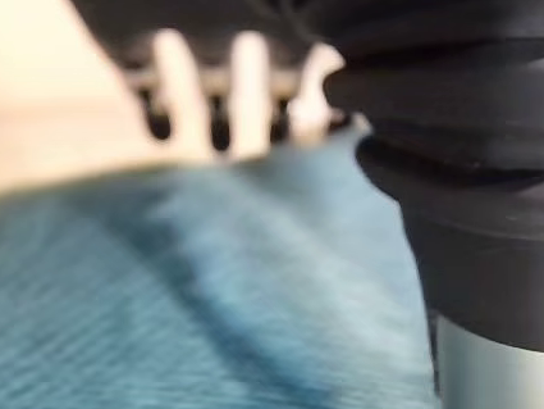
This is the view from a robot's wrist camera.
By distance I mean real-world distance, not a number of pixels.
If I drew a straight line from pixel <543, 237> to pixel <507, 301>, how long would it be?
1.8 cm
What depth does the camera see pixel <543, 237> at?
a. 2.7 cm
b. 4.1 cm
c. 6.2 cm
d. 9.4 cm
c.
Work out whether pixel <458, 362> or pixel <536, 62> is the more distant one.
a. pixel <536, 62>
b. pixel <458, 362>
b.
